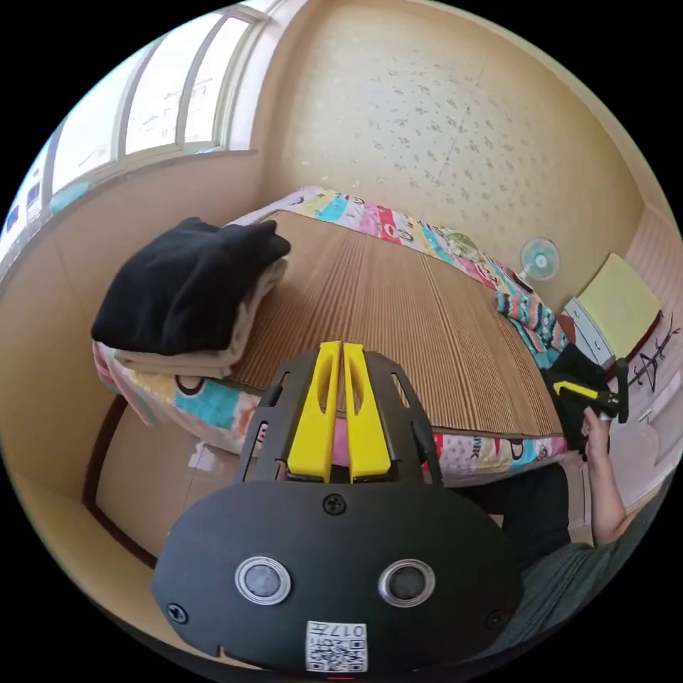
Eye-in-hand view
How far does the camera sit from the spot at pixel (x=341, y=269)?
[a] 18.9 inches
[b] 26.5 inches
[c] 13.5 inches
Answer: b
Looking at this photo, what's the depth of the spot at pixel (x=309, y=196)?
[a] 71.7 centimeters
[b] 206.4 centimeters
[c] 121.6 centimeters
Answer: c
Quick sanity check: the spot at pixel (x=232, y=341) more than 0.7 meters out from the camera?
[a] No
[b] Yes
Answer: a
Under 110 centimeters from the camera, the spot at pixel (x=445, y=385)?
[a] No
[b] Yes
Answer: b
